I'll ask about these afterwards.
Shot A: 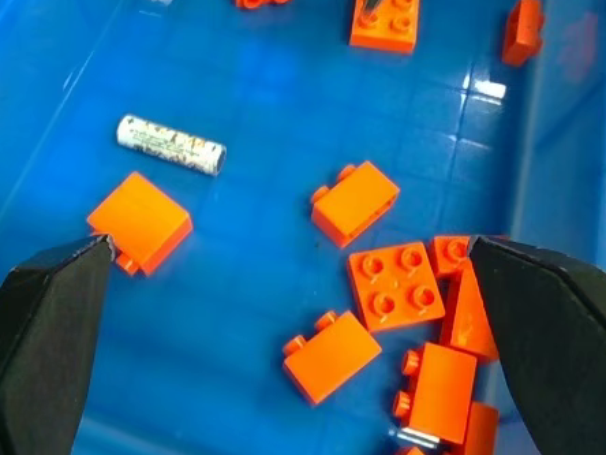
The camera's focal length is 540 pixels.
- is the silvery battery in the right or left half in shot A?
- Left.
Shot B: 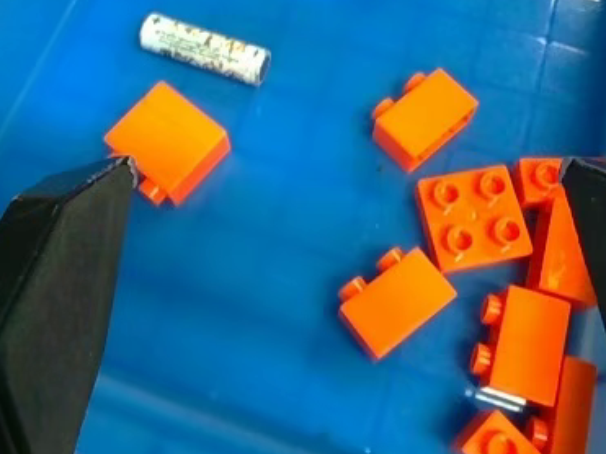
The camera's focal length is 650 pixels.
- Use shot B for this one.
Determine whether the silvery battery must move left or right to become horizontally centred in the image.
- Right.
